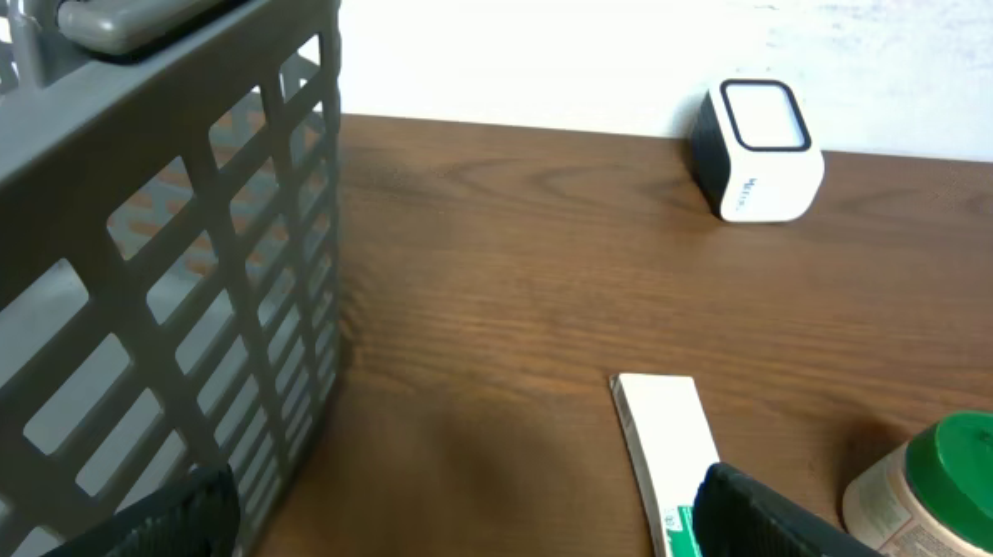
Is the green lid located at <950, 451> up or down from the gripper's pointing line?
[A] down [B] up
[A] down
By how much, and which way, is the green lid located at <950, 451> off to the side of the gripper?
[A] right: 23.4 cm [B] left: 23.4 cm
[A] right: 23.4 cm
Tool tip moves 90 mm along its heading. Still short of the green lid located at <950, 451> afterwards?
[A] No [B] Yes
[B] Yes
